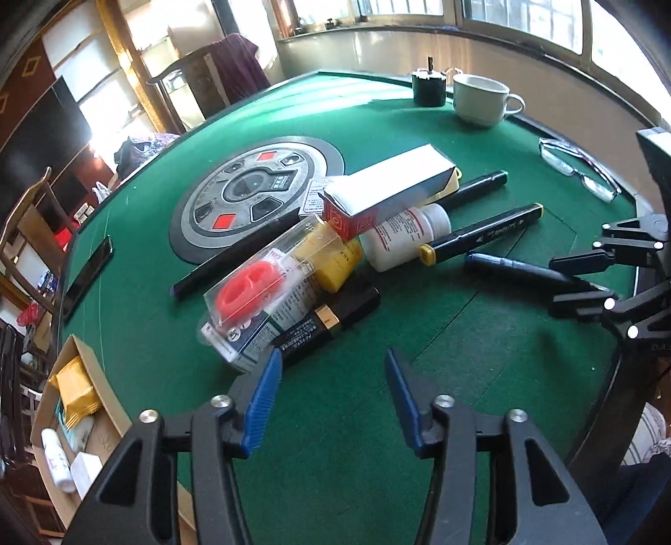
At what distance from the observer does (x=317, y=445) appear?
0.429 ft

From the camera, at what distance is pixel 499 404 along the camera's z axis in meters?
0.120

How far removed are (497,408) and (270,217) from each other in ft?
0.795

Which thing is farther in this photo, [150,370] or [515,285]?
[150,370]

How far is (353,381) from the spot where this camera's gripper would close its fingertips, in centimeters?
3.2

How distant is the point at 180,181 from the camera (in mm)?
342

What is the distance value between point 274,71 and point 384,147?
5.995 ft

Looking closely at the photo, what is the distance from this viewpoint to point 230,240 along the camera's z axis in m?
0.235

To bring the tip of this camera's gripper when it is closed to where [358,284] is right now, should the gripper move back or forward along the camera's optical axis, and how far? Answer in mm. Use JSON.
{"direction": "forward", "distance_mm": 35}

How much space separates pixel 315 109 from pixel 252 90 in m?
0.859

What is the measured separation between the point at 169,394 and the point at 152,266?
15.7 cm

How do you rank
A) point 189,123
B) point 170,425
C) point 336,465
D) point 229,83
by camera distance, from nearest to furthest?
point 170,425 < point 336,465 < point 229,83 < point 189,123

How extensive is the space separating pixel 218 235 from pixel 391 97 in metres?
0.378

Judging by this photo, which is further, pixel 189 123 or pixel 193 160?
pixel 189 123

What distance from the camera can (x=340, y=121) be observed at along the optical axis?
331mm

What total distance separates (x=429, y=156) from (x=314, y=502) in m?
0.231

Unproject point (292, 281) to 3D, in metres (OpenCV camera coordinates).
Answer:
(-0.024, -0.002, 0.149)

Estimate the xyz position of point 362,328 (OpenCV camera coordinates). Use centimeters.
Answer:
(1.8, 2.9, 16.4)

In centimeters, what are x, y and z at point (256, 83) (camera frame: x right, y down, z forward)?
(-35.9, -92.9, 88.9)

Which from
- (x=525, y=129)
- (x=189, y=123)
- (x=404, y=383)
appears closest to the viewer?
(x=404, y=383)

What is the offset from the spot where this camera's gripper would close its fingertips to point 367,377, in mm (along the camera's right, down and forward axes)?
(20, 21, 17)

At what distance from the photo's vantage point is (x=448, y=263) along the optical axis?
0.579 feet

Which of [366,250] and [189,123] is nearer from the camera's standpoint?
[366,250]

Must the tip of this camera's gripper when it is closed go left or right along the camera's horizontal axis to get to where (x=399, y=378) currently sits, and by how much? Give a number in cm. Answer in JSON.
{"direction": "right", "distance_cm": 2.5}

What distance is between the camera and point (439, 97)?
30.9 centimetres

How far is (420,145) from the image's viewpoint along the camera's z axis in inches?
10.36

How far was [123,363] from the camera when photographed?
7.29 inches
